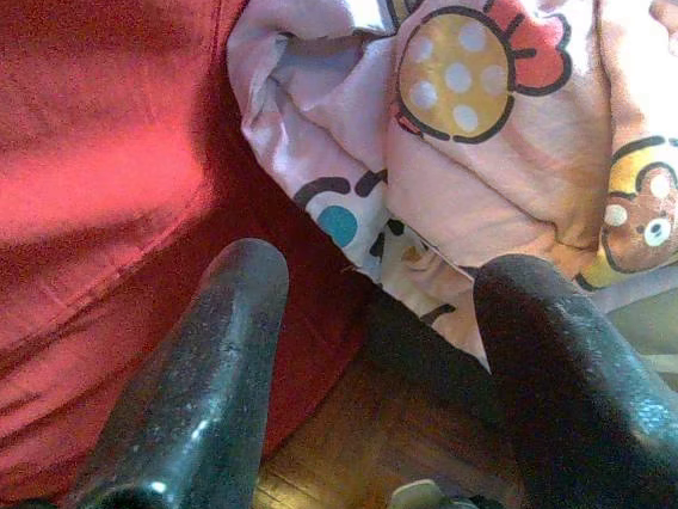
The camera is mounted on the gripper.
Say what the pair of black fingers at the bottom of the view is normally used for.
They are normally used for gripping and picking up objects.

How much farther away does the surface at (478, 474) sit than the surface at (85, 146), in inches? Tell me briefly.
16.8 in.

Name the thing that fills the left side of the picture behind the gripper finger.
It is a piece of red fabric.

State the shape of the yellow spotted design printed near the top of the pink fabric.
The yellow spotted design is round.

